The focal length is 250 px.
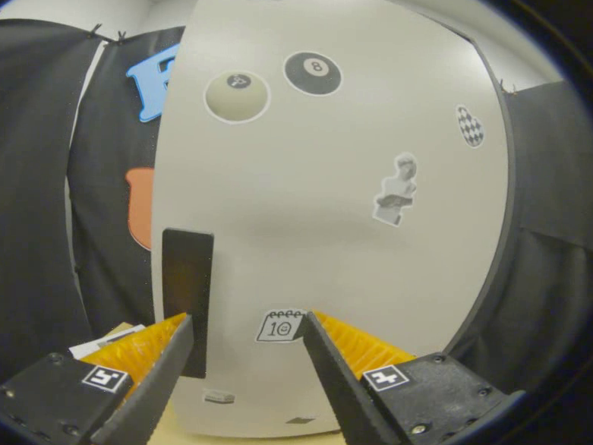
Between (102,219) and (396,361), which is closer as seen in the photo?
(396,361)

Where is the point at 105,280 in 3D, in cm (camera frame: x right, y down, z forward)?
(-69.3, 25.2, 69.9)

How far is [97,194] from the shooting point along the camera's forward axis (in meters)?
0.672

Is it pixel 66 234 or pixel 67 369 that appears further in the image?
pixel 66 234

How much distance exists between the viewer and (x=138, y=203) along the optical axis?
0.691 meters

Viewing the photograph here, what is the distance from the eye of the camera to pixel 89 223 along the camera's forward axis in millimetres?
674

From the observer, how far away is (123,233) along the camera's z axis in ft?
2.273

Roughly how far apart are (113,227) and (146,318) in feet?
1.333

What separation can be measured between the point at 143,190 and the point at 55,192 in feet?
1.288

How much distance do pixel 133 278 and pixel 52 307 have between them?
0.427 meters

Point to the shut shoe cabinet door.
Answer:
[326,233]

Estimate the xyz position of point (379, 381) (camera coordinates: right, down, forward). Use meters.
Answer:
(0.036, 0.066, 0.071)

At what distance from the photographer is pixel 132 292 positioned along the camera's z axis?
0.710 meters

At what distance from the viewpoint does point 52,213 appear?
57.7 cm

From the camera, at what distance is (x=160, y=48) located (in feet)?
2.123

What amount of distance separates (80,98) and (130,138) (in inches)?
15.45

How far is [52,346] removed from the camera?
1.654ft

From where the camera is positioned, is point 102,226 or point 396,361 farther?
point 102,226
